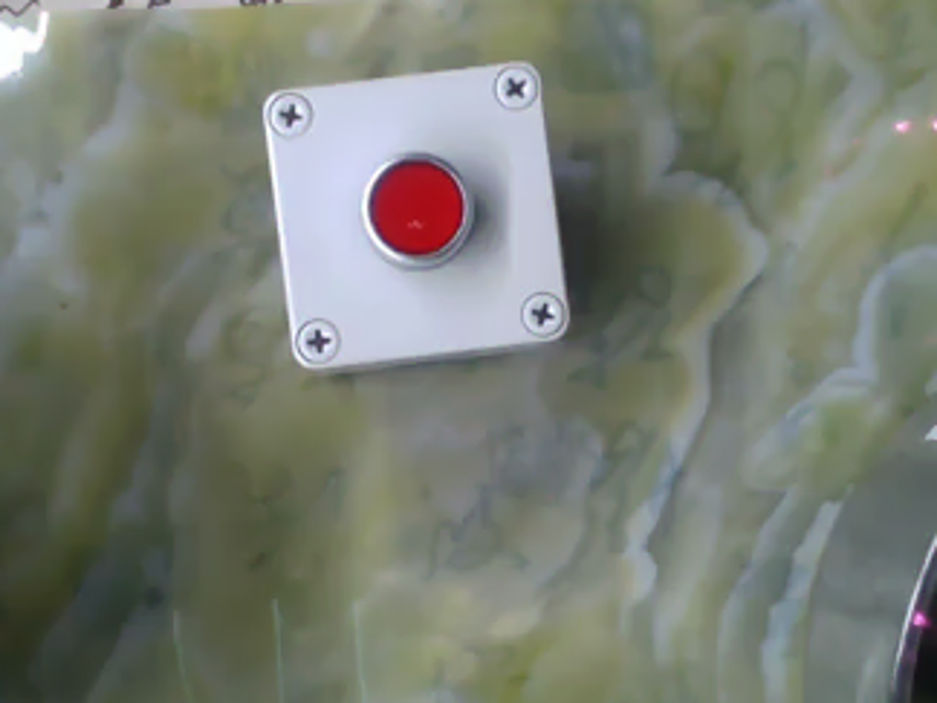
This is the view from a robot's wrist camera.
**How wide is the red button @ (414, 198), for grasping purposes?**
The red button @ (414, 198) is approximately 25 millimetres in width.

